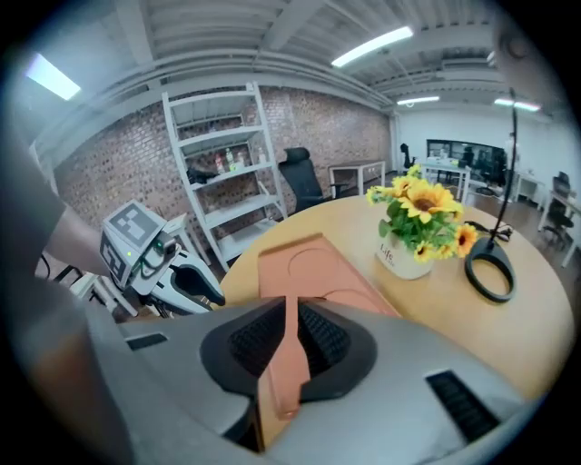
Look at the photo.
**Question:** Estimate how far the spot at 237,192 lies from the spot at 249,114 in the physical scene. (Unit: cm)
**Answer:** ~104.2 cm

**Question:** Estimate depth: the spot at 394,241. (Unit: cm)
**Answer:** ~20.1 cm

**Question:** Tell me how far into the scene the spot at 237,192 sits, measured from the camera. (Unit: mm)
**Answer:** ~1753 mm

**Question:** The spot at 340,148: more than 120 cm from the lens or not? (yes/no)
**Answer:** yes

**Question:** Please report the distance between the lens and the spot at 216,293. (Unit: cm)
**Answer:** ~20.1 cm

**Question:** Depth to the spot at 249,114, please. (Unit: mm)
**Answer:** ~1406 mm

